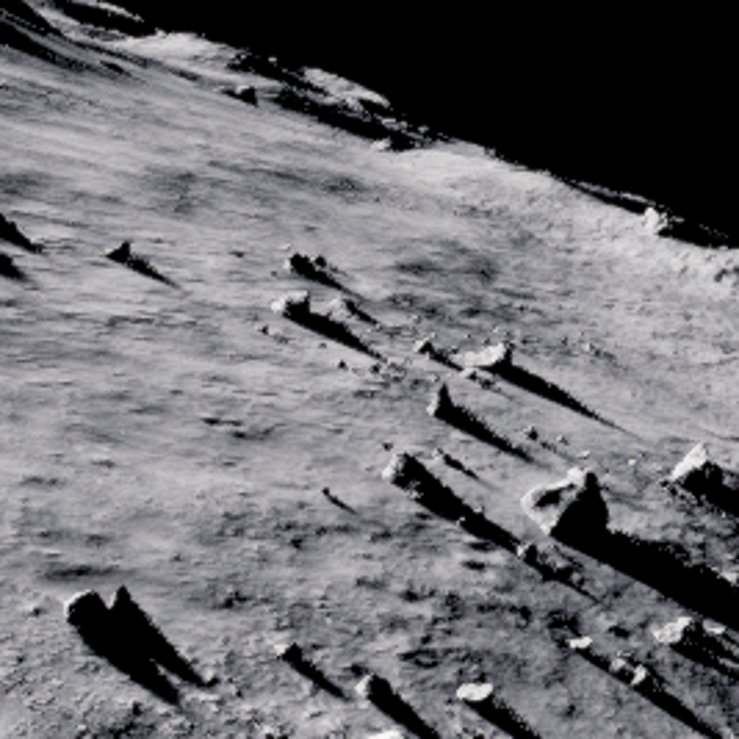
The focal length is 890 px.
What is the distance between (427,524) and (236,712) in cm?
721

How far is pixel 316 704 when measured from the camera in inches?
327

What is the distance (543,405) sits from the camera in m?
26.2

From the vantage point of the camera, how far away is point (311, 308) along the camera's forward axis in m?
28.1

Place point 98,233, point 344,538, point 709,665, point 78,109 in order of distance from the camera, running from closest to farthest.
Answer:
point 344,538, point 709,665, point 98,233, point 78,109

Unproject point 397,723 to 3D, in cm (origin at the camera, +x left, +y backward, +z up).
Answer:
(-24, -862, -313)

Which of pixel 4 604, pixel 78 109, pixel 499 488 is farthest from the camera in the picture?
pixel 78 109

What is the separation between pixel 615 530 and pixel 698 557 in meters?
1.81

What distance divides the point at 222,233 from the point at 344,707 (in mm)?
29483

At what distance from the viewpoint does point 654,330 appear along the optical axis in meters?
49.9

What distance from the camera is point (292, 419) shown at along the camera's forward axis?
16896mm

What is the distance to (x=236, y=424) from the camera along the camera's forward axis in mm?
15355

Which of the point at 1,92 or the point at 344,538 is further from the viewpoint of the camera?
the point at 1,92

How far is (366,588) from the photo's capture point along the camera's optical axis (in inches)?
446

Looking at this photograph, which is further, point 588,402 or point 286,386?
point 588,402

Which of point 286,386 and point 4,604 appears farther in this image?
point 286,386

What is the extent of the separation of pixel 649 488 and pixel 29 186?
23837 millimetres

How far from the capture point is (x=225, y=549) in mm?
10679

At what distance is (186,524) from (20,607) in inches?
125

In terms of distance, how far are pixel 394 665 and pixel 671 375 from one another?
3284cm

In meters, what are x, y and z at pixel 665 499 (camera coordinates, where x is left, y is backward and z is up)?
(-6.91, -21.51, -2.89)

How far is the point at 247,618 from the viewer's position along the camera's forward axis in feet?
30.6

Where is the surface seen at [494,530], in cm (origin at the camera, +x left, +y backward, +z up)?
(-209, -1560, -260)
